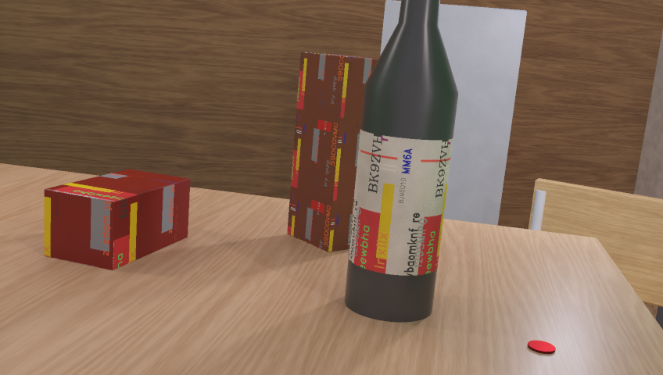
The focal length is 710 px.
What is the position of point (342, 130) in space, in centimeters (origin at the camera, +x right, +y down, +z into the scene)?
(1.1, -5.8, 72.4)

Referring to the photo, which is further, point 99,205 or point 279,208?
point 279,208

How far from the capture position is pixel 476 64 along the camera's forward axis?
7.325 ft

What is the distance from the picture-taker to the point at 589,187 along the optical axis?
1864mm

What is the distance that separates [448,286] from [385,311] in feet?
0.40

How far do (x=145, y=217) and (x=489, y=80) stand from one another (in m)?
1.74

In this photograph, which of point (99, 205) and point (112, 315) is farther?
point (99, 205)

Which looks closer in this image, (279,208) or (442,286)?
(442,286)

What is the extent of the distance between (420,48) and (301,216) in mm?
292

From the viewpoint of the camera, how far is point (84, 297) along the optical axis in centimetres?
56.9

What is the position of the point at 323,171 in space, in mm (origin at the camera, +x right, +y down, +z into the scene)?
(-9, -17, 745)

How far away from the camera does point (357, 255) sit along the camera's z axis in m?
0.58

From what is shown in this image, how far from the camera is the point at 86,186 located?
668 millimetres

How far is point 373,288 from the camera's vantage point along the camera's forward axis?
1.876ft

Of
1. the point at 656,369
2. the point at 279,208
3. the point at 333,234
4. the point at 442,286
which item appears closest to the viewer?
the point at 656,369

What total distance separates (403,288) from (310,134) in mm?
248

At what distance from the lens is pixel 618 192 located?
1.83m

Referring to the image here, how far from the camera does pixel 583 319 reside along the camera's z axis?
0.61m

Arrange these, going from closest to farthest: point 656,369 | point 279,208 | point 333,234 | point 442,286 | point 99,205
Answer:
point 656,369 < point 99,205 < point 442,286 < point 333,234 < point 279,208

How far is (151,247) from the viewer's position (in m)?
0.69

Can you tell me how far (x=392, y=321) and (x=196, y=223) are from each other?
1.061ft

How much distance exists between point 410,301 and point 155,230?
27.0 cm

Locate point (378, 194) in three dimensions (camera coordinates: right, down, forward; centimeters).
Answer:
(3.7, 0.5, 55.8)
